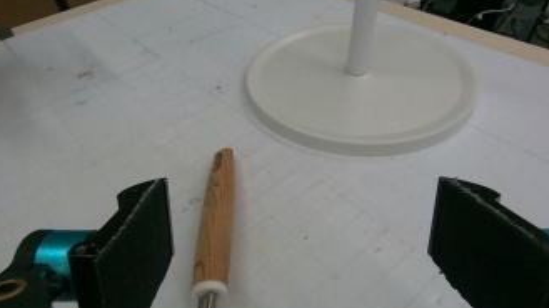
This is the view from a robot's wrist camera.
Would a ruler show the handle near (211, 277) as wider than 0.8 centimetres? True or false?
true

